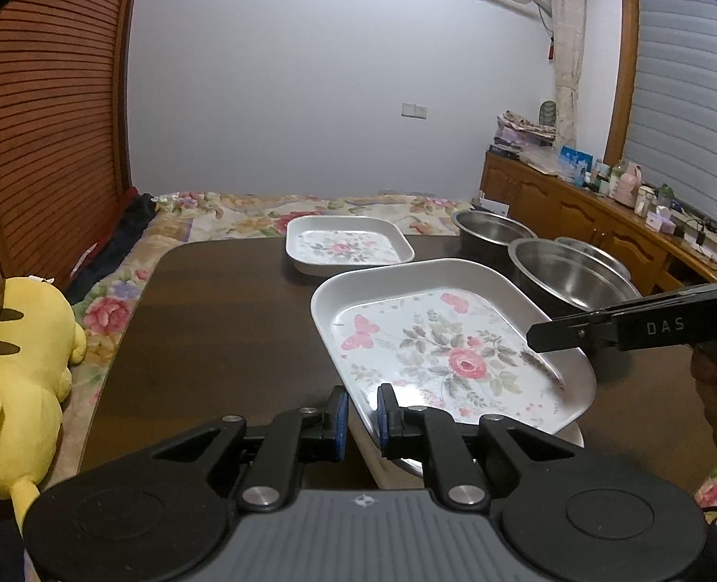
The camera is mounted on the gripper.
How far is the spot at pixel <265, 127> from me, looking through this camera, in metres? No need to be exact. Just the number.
1.92
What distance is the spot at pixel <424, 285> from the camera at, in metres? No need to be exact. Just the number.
0.24
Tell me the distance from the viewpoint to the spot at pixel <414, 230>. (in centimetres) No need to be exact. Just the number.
129
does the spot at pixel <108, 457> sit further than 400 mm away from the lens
No
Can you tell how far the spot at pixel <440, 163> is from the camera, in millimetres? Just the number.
2289
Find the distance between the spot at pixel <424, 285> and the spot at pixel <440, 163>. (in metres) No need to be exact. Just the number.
2.30
